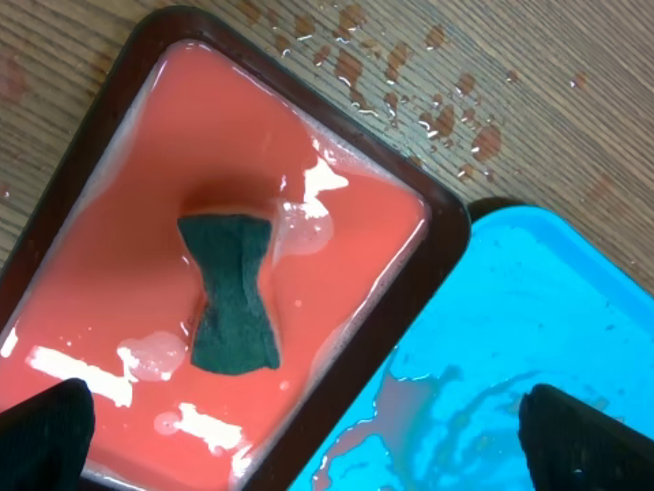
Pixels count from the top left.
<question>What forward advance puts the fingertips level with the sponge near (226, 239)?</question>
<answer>5.1 in.</answer>
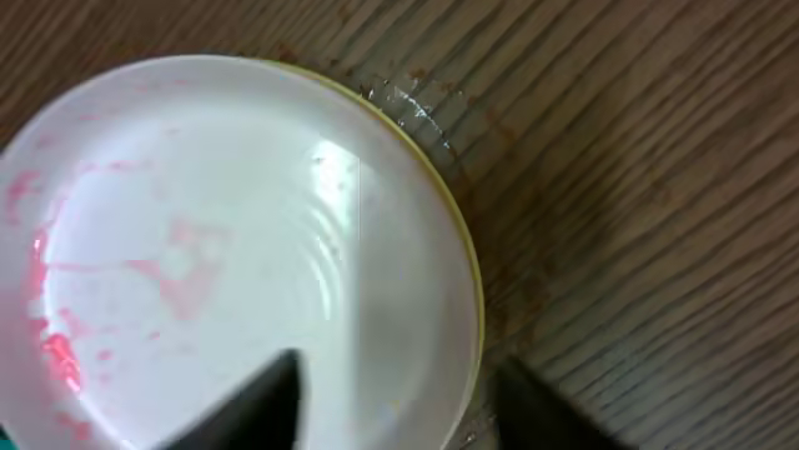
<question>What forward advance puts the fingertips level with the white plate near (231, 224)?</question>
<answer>2.9 in.</answer>
